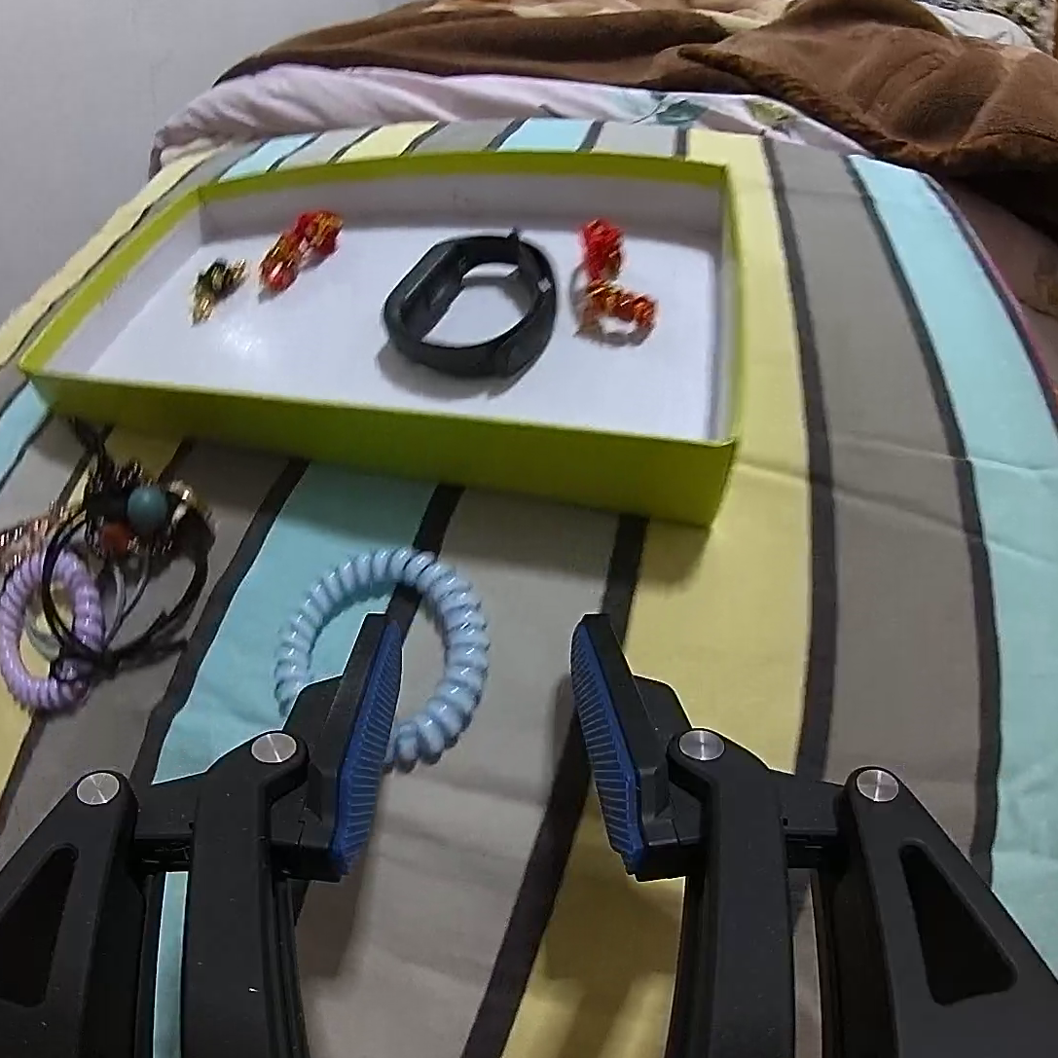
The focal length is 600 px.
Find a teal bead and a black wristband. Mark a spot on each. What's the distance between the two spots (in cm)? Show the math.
Teal bead: at (147, 509), depth ≈ 15.5 cm
Black wristband: at (434, 285), depth ≈ 20.2 cm
Gap in the image plane ≈ 11.2 cm
Depth gap = 20.2 - 15.5 = 4.7 cm
Distance = √(gap in the image plane² + depth gap²) = √(11.2² + 4.7²) = 12.1 cm
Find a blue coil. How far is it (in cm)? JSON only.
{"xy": [428, 733], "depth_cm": 12.1}
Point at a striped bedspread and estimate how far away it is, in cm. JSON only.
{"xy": [899, 593], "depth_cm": 12.4}
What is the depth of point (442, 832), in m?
0.112
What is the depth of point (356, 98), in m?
0.531
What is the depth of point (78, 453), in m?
0.208
